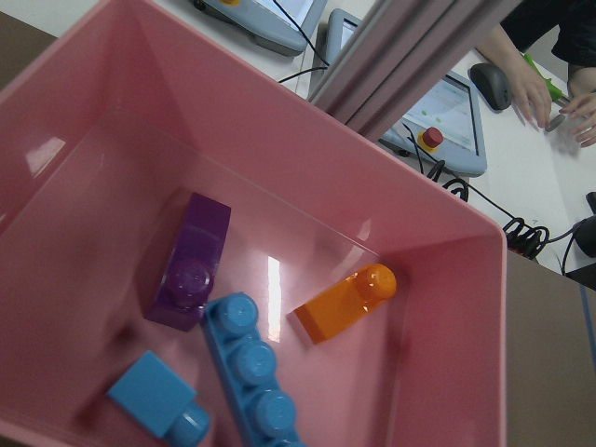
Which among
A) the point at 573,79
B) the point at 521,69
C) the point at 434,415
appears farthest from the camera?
the point at 573,79

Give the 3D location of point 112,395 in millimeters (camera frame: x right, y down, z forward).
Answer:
(-101, 92, 234)

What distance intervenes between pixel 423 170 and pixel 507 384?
31.7 centimetres

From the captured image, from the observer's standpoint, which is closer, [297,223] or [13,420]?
[13,420]

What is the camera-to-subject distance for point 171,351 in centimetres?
28.7

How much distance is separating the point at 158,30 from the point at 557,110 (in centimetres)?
102.9

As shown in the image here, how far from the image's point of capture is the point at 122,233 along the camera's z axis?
0.30m

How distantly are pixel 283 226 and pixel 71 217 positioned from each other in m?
0.16

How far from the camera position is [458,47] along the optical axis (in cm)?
27.5

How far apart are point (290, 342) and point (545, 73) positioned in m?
1.09

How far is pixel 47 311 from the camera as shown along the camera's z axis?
26.3 cm

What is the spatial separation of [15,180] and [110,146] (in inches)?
3.32

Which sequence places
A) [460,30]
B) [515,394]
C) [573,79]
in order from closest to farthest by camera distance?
[460,30] → [515,394] → [573,79]

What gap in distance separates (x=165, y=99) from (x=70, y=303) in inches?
6.35

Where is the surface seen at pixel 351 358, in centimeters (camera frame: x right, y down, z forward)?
(4.2, 10.5, 34.5)

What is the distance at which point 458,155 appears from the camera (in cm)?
66.9

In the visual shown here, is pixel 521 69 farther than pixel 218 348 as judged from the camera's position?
Yes

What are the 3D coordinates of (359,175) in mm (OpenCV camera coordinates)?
(48, -39, 336)

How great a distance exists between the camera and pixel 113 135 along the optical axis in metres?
0.33

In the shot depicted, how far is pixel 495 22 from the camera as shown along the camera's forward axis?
0.843 feet

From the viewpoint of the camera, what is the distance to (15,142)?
0.759ft

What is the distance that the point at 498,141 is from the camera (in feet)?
2.68

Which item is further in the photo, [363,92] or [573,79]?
[573,79]
